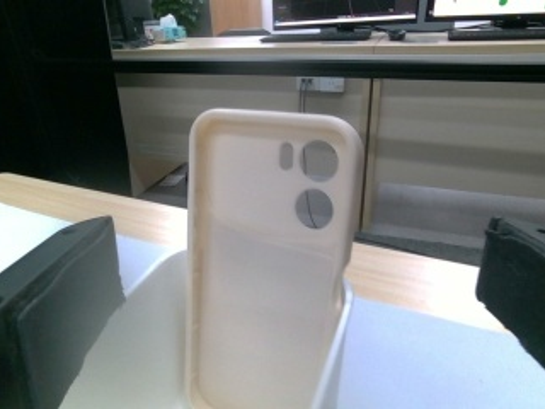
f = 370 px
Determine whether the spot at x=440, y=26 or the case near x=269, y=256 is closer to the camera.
The case near x=269, y=256.
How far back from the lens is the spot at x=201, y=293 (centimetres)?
Roughly 19.8 cm.
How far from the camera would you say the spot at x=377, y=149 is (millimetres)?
Roughly 1353 mm.
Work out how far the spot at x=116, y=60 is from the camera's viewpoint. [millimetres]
Roughly 1195 mm.
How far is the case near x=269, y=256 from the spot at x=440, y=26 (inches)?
Roughly 59.0 in.
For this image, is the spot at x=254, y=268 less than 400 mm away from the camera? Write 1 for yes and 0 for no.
1
